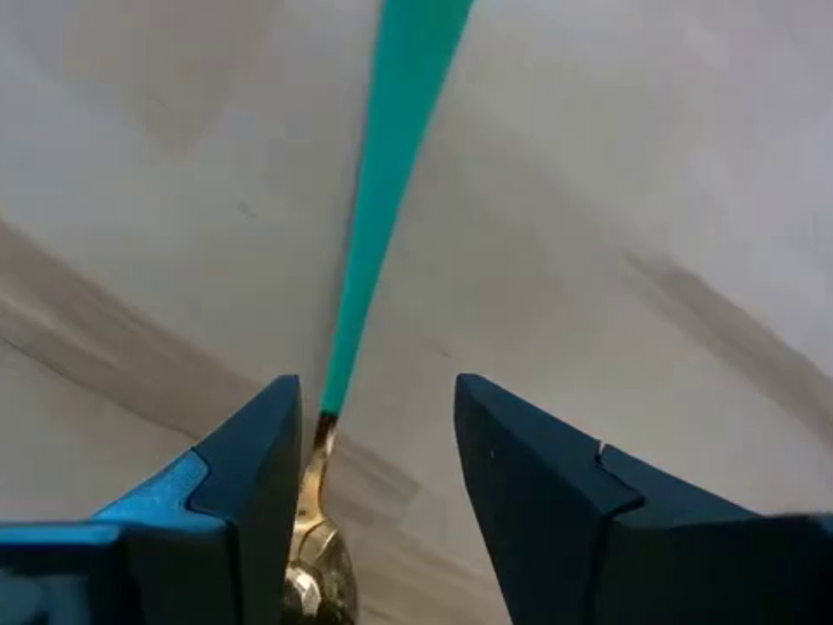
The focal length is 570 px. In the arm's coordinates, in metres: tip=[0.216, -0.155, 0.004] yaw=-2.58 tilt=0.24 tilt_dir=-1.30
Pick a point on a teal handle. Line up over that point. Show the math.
Teal handle: pixel (382, 191)
Where the gripper would land: (379, 383)
Gap right in the image ≈ 0.000 m
Gap up in the image ≈ 0.041 m
Image right, in the arm's axes = (cos(yaw), sin(yaw)) = (cos(-2.58), sin(-2.58)) = (-0.846, -0.533)
Image up, in the arm's axes = (-sin(yaw), cos(yaw)) = (0.533, -0.846)
Move = gap right × image right + gap up × image up = 0.000 × (-0.846, -0.533) + 0.041 × (0.533, -0.846) = (0.022, -0.035) m
Goal = tip + move = (0.216, -0.155) + (0.022, -0.035) = (0.238, -0.190) m
Distance to move = √(0.022² + (-0.035)²) = 0.041 m
Lined up before the move (within 0.02 m)? 0.041 ≥ 0.02, so no
